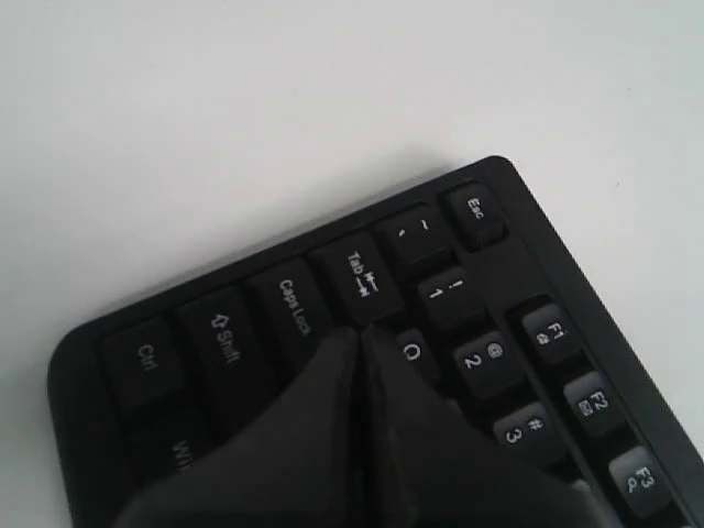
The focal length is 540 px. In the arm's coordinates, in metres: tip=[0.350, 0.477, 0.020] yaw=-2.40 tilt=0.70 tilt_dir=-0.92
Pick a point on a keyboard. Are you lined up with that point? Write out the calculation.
Keyboard: pixel (455, 263)
Going straight down, the gripper lands at: (344, 403)
Error right in the image ≈ 0.028 m
Error up in the image ≈ 0.037 m
Image right, in the arm's axes = (cos(yaw), sin(yaw)) = (cos(-2.40), sin(-2.40)) = (-0.737, -0.675)
Image up, in the arm's axes = (-sin(yaw), cos(yaw)) = (0.675, -0.737)
Move = error right * image right + error up * image up = 0.028 * (-0.737, -0.675) + 0.037 * (0.675, -0.737) = (0.004, -0.046) m
New position = tip + move = (0.350, 0.477) + (0.004, -0.046) = (0.354, 0.431) m
Length of the move = sqrt(0.004^2 + (-0.046)^2) = 0.046 m
Lined up (within 0.02 m)? 0.046 >= 0.02, so no
